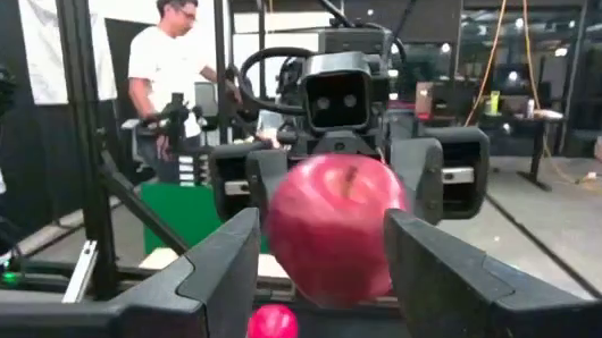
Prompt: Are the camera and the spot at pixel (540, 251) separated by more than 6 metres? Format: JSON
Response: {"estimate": false}

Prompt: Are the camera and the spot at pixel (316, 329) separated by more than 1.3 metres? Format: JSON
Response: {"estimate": false}

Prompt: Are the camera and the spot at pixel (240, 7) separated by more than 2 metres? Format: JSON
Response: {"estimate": true}

